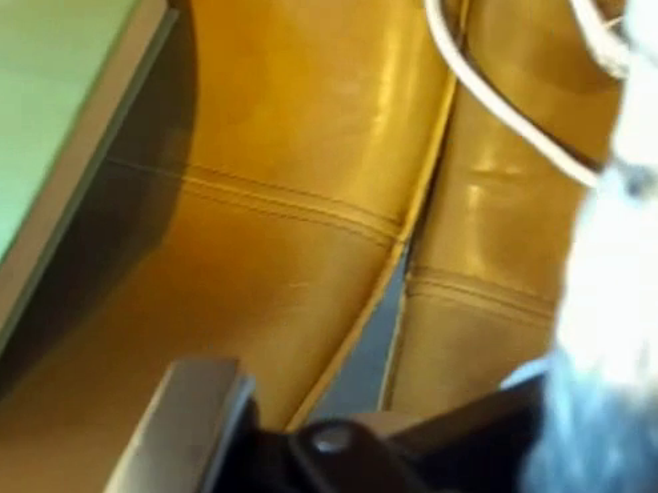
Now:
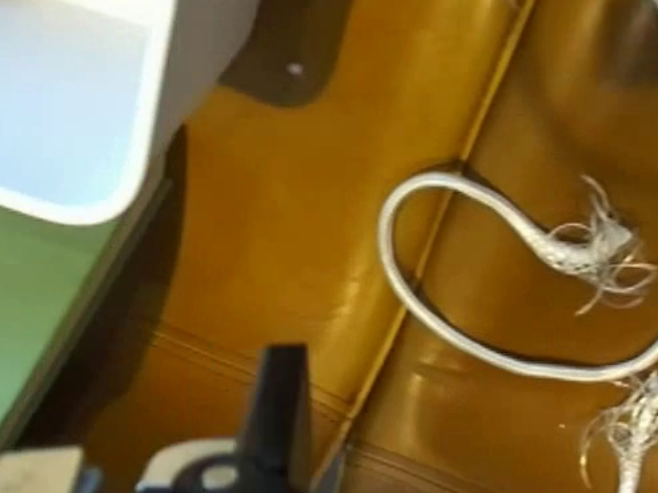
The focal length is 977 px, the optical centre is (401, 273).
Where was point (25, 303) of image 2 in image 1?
[23, 141]
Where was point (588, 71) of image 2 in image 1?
out of view
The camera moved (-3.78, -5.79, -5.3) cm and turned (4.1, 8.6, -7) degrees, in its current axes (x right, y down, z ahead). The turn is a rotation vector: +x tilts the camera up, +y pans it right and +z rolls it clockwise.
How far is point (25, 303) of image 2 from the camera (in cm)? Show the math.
Same point in image 1: (23, 141)
Lens distortion: small
Corrected for the turn = (23, 141) rotated by (-4.1, -8.6, 7) degrees = (-136, 148)
Parallax in x = -136 - 25 = -161 px
Pixels from centre = -136 - 401 = -537 px
Depth = (focal length * move right - pixels from centre * move ahead) / parallax = (977 * (-3.78) - (-537) * (-5.3)) / (-161) = (-3693.06 - 2846.1) / (-161) = -6539.16 / (-161) = 40.6 cm
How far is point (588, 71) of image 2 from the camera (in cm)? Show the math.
Same point in image 1: out of view, so can't triangulate
Depth: about 40.9 cm
